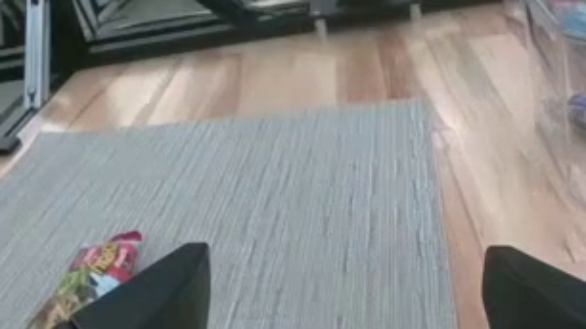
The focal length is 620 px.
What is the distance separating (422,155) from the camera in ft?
1.44

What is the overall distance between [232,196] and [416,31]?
0.33 metres

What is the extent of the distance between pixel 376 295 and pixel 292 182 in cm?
13.4

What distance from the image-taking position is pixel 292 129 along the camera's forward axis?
1.681 feet

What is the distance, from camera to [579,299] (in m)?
0.08

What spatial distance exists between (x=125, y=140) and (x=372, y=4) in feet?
1.06

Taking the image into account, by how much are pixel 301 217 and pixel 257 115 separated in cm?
17.1

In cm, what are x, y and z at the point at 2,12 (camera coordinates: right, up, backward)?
(-185.3, 97.2, -392.6)

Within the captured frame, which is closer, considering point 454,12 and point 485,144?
point 485,144

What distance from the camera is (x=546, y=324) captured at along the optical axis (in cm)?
8.5

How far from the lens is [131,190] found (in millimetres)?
471

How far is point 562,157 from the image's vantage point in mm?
401

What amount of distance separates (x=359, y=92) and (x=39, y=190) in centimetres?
28.2

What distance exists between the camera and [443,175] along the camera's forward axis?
414mm

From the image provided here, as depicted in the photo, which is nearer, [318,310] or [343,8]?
[318,310]

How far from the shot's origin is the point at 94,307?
7.9cm

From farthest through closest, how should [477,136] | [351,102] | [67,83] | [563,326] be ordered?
[67,83]
[351,102]
[477,136]
[563,326]

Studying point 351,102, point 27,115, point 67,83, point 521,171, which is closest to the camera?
point 521,171

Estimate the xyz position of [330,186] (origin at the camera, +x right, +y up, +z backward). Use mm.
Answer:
(25, -15, -424)

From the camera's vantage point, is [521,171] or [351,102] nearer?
[521,171]

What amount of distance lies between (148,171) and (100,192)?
0.131 feet

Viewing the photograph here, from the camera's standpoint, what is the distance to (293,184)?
43.5 cm

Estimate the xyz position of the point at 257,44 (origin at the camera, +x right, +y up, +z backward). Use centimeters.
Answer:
(-4.1, 13.9, -72.1)
